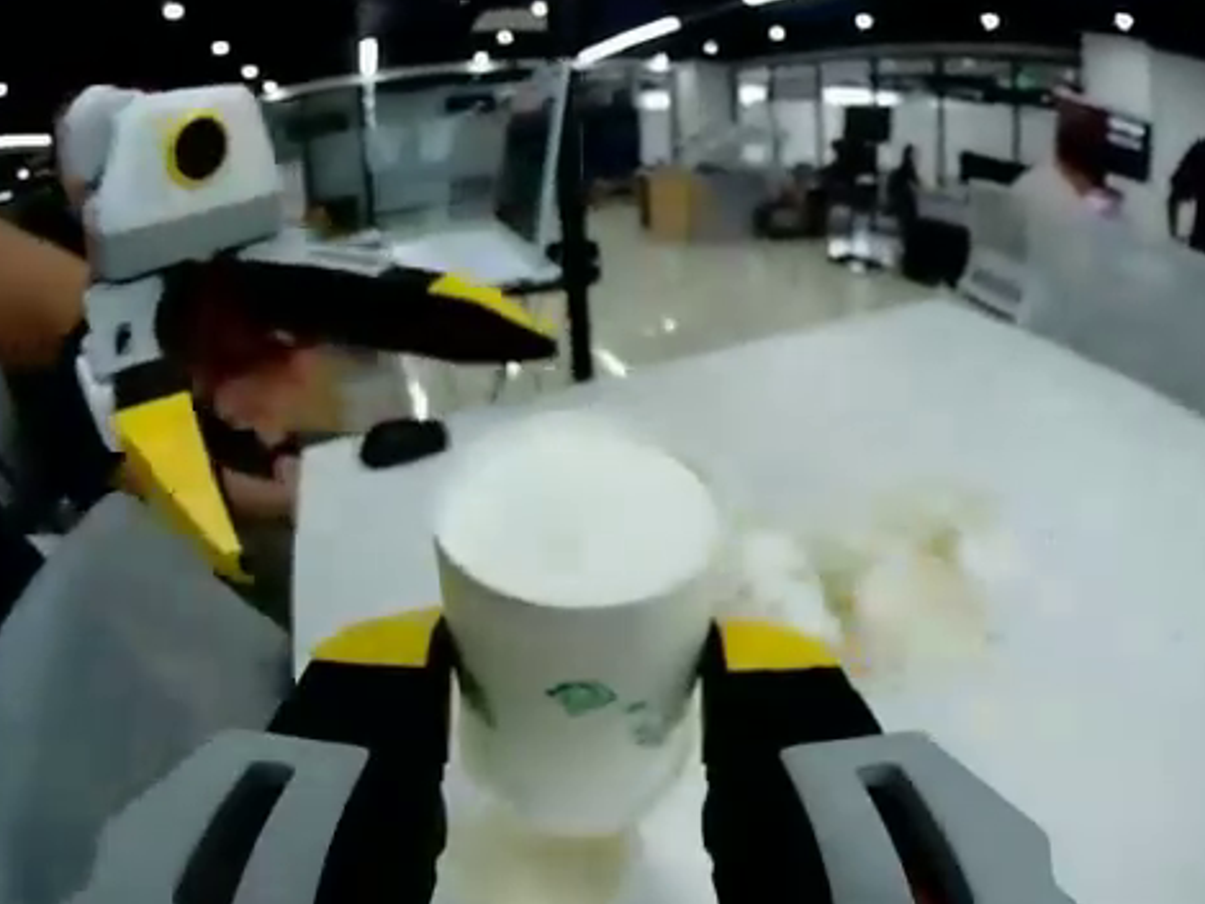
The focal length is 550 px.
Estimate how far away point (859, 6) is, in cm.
384.5
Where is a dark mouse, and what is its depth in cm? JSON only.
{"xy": [402, 440], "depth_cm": 55.3}
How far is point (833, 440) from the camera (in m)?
0.53
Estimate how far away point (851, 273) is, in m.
4.32
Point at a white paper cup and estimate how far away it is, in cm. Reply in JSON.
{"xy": [579, 535], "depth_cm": 8.4}
